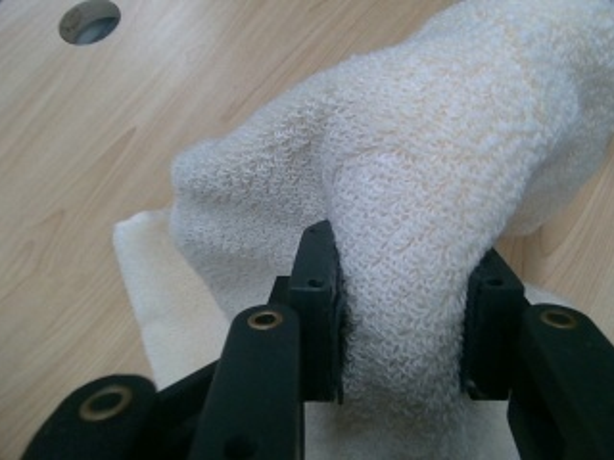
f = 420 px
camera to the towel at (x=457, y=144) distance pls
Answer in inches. I'd estimate 3.1 in.
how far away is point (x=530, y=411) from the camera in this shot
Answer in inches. Point (x=530, y=411) sits about 2.5 in away.
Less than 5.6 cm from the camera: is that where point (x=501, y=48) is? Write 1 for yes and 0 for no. 0
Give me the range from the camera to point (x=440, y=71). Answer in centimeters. 8.2 cm, roughly.
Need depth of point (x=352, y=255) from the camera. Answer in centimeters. I'd estimate 8.3 cm.
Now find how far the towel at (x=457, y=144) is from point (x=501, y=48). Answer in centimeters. It comes to 2.4 cm.
